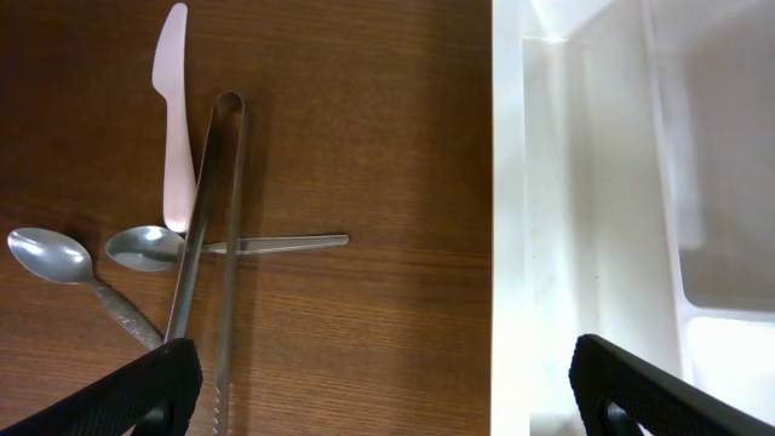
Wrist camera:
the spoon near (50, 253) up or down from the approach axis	down
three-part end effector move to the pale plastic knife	left 157 mm, then up 51 mm, then forward 227 mm
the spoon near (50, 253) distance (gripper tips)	234 mm
